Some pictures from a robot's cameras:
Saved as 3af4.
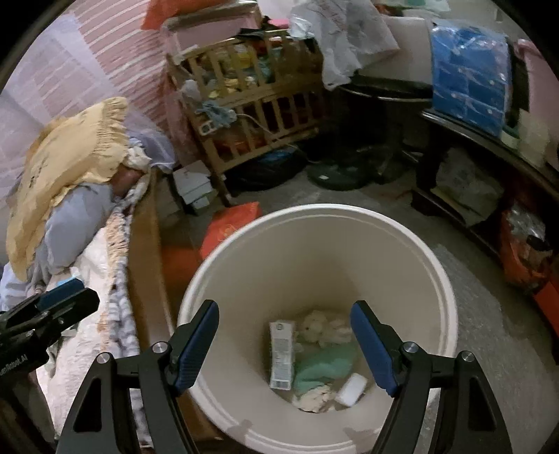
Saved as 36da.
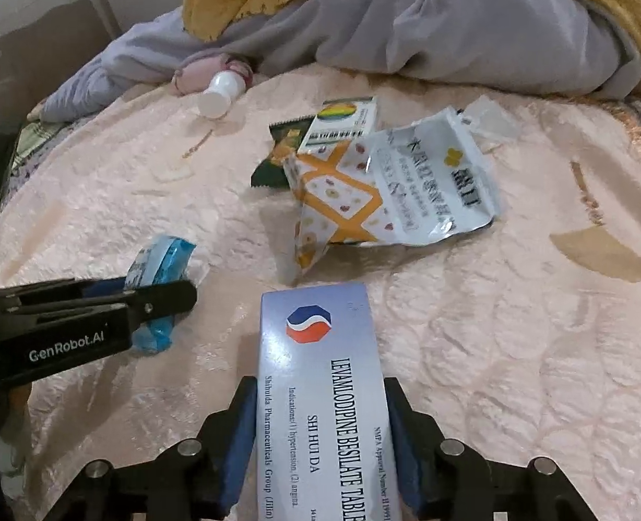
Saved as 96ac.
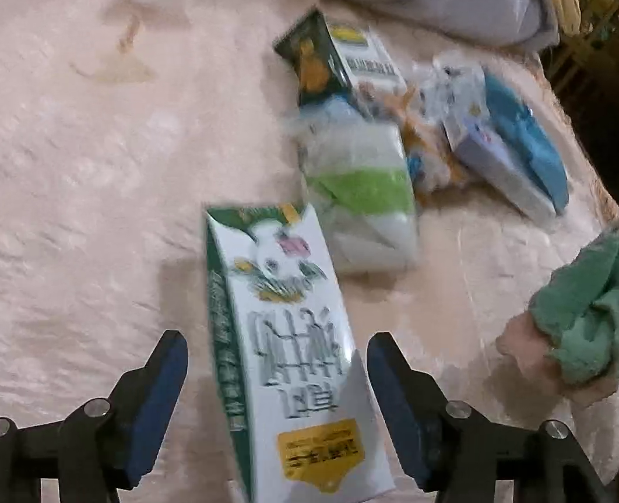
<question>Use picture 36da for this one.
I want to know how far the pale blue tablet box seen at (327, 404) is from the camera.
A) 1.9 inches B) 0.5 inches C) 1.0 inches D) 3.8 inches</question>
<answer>D) 3.8 inches</answer>
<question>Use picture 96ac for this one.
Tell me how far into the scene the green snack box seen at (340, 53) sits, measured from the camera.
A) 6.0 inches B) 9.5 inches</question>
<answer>B) 9.5 inches</answer>
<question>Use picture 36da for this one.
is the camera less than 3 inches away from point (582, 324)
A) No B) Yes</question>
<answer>A) No</answer>
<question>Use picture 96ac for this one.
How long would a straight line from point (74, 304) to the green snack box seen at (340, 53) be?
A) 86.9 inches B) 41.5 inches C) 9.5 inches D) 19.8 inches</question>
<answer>C) 9.5 inches</answer>
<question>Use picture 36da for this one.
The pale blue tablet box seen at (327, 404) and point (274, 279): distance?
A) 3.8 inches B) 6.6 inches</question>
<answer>A) 3.8 inches</answer>
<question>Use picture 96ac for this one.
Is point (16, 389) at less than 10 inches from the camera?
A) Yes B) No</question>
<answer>A) Yes</answer>
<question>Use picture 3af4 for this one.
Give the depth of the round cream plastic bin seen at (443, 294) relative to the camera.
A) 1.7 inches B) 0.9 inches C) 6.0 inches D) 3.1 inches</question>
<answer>C) 6.0 inches</answer>
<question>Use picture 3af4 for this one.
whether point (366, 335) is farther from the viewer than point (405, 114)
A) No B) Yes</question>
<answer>A) No</answer>
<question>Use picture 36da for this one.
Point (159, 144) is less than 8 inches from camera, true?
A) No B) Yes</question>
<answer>A) No</answer>
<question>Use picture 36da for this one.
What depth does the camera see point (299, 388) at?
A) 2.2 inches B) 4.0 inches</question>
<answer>B) 4.0 inches</answer>
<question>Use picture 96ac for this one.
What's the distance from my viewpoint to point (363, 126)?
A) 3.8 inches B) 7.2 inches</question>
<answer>B) 7.2 inches</answer>
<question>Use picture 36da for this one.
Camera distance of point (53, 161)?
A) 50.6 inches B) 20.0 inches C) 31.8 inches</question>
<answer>B) 20.0 inches</answer>
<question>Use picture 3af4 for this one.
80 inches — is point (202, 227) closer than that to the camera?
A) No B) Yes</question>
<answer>B) Yes</answer>
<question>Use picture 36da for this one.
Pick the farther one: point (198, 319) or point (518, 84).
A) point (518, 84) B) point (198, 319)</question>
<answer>A) point (518, 84)</answer>
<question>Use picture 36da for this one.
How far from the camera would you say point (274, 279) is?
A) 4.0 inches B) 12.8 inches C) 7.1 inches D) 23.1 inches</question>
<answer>C) 7.1 inches</answer>
